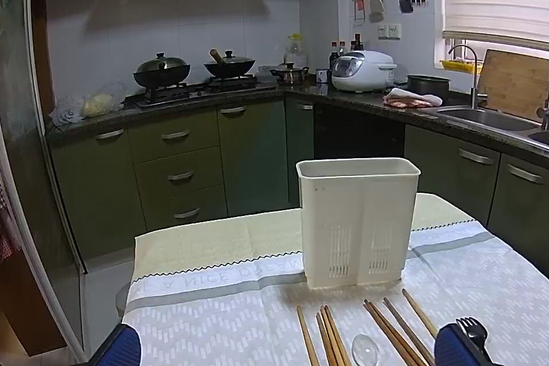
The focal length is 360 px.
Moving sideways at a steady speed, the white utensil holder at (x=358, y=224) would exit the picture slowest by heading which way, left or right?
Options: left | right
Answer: left
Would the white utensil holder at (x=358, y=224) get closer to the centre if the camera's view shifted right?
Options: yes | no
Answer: yes
